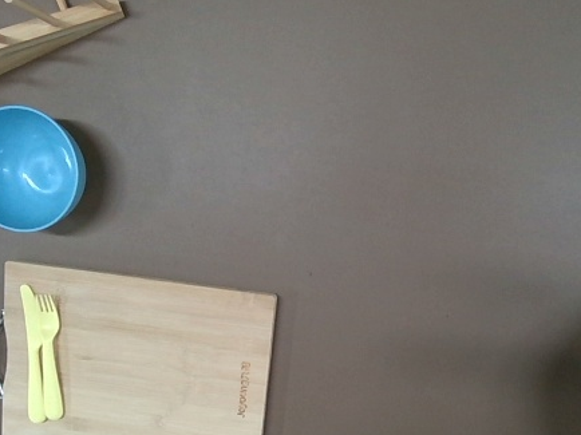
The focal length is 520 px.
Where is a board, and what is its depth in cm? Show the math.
Pixel: (137, 370)
Edge pixels: (7, 356), (268, 390)
Span in pixels = √((268 − 7)² + (390 − 356)²) = 263 px
True span ≈ 32.6 cm
Depth = focal length × true span ÷ span in pixels = 520 × 32.6 ÷ 263 = 64.5 cm
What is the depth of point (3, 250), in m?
0.628
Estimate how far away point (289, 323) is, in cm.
62.2
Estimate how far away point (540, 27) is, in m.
0.561
